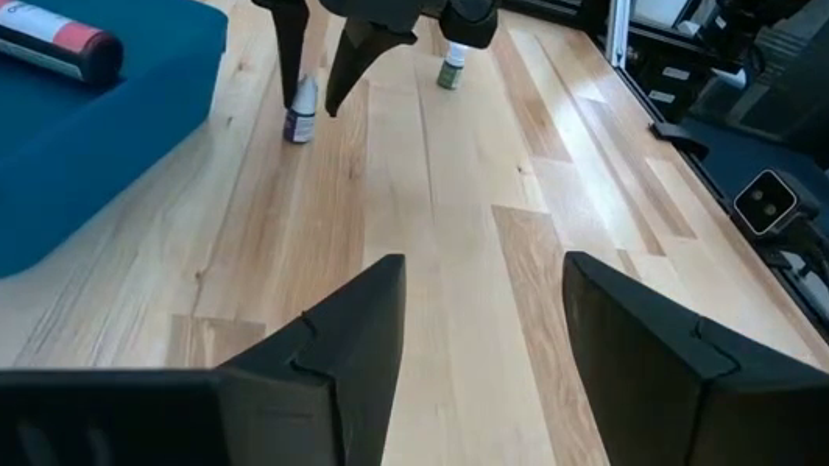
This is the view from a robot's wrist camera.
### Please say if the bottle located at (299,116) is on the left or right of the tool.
Left.

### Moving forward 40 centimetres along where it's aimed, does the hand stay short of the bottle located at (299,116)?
No.

